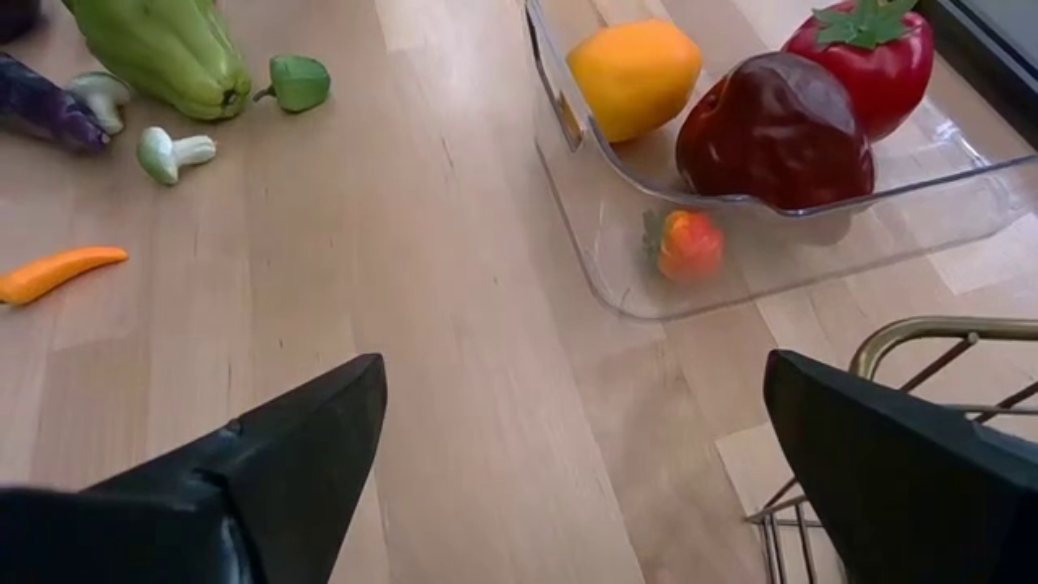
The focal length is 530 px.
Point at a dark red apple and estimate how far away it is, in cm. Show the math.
Position in the image: (772, 143)
Edges: (775, 52), (775, 206)
Size in the image = 206 - 52 = 154 px
True size ≈ 6.7 cm
Distance from the camera = focal length * true size / size in the image = 530 * 6.7 / 154 = 23.1 cm
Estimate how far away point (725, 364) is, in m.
0.24
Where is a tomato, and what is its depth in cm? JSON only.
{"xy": [866, 39], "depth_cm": 24.0}
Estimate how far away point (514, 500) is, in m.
0.21
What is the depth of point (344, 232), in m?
0.28
